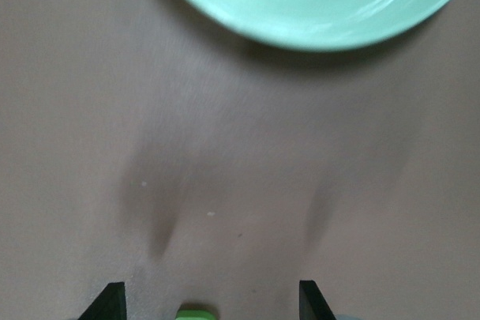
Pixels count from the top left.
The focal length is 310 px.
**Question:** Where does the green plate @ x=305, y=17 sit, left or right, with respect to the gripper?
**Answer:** right

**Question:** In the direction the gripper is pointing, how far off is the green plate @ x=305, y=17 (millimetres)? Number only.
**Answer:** 17

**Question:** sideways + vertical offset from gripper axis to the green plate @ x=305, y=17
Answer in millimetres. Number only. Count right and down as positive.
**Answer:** 50, -145

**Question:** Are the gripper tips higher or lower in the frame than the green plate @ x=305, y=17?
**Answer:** lower

